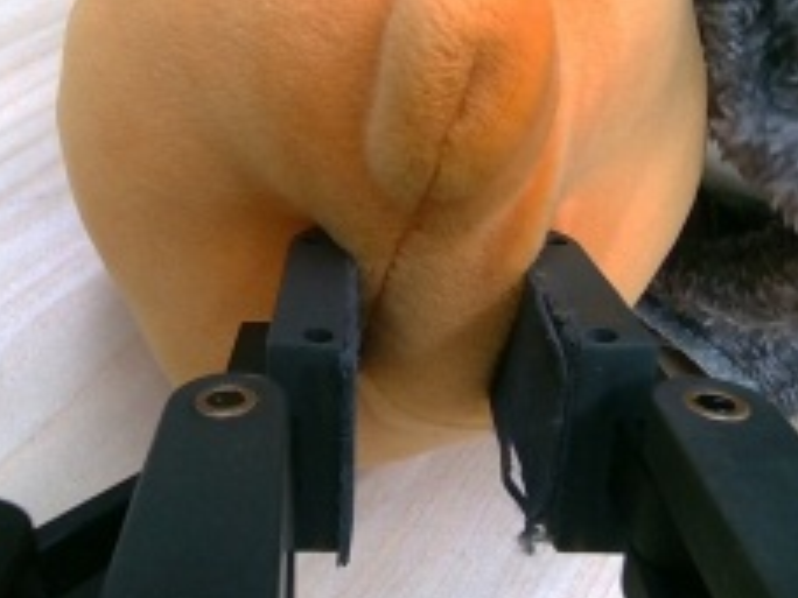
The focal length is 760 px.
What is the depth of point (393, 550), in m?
0.154
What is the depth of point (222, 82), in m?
0.083
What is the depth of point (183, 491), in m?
0.059
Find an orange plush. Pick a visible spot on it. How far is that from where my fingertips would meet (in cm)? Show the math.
Where the fingertips would meet: at (428, 299), depth ≈ 11.4 cm
Orange plush: at (358, 92), depth ≈ 7.9 cm
Ahead = object depth - fingertip depth = 7.9 - 11.4 = -3.5 cm
Right of the fingertips ≈ -1.0 cm
Down from the fingertips ≈ -2.4 cm
Total distance = √(ahead² + right² + down²) = √((-3.5)² + (-1.0)² + (-2.4)²) = 4.4 cm
